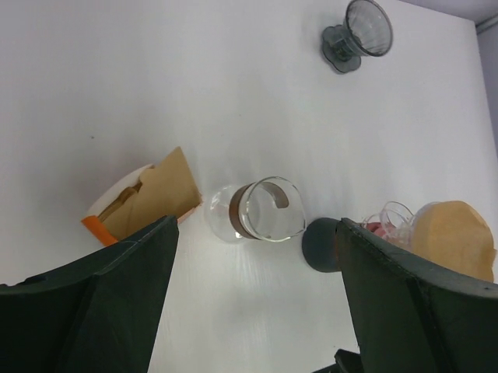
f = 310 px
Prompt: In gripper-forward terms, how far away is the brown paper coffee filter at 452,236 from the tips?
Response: 8.0 cm along the approach axis.

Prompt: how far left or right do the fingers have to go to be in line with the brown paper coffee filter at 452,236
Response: From here, 20.2 cm right.

